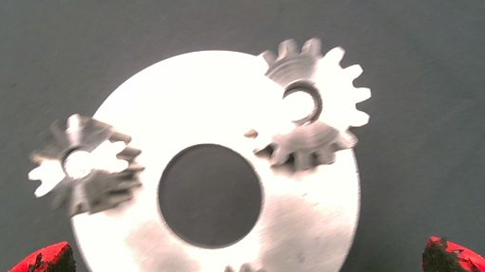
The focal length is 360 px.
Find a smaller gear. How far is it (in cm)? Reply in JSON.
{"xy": [87, 167], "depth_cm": 14.8}
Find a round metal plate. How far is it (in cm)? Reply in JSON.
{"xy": [200, 98], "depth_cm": 17.0}
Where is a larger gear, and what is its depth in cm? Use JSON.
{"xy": [311, 138], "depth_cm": 13.7}
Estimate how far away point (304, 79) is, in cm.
13.7
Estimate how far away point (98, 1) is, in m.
0.18
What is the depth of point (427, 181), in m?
0.17
